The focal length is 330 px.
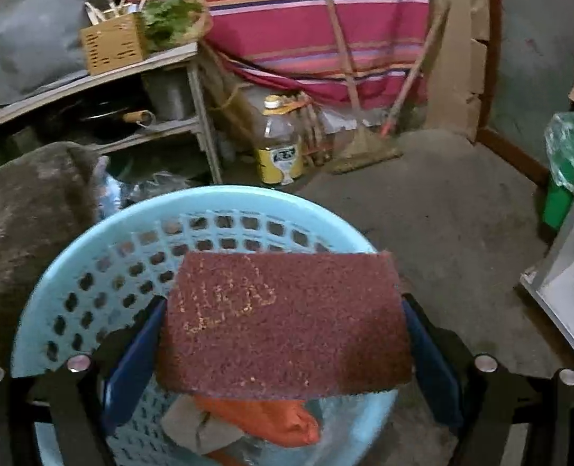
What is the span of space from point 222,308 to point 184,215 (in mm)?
182

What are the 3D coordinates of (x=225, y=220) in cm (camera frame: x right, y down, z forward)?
(-5.5, -1.0, 28.5)

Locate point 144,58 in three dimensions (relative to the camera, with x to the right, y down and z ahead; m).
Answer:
(-0.351, -0.422, 0.663)

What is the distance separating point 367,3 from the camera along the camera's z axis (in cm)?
101.6

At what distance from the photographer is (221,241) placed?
29.2cm

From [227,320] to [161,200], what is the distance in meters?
0.187

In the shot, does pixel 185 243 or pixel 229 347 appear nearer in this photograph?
pixel 229 347

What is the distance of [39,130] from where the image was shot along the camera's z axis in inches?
29.56

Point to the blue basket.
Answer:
(67, 263)

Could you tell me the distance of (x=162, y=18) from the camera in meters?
0.714

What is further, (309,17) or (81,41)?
(309,17)

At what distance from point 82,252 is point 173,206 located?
8.8cm

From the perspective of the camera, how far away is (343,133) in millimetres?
1307

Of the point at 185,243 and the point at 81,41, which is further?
the point at 81,41

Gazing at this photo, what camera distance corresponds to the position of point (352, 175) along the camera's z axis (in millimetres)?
1179

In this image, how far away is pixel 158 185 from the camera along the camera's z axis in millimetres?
918

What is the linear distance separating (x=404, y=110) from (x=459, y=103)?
0.284 metres

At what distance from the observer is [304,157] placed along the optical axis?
112.6 cm
